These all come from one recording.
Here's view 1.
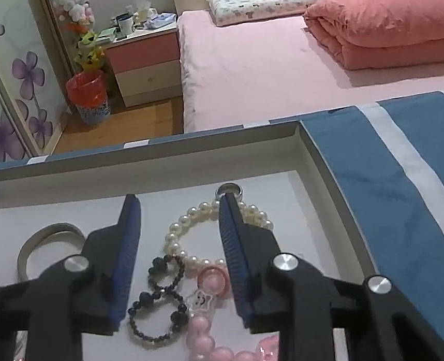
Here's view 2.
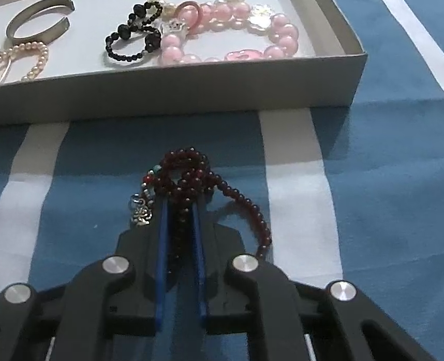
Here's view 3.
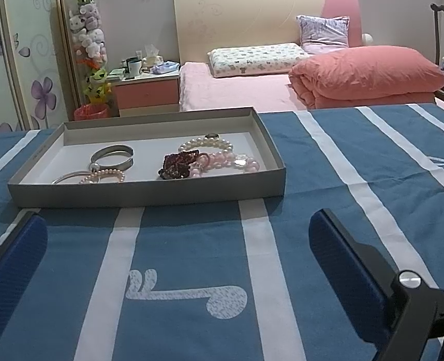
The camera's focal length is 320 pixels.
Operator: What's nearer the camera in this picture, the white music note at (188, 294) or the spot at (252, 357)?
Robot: spot at (252, 357)
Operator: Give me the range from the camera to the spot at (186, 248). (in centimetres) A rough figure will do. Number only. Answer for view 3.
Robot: 28
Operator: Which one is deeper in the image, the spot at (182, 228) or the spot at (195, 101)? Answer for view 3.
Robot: spot at (195, 101)
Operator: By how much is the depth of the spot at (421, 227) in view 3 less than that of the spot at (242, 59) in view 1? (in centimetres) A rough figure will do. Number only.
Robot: 91
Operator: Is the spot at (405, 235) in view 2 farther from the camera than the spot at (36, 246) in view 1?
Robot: No.
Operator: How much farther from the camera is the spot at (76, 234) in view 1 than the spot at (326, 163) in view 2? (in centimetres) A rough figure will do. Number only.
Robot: 10
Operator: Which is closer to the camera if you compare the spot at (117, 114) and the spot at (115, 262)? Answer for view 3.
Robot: spot at (115, 262)
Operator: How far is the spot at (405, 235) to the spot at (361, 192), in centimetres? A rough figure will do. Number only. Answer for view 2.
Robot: 3
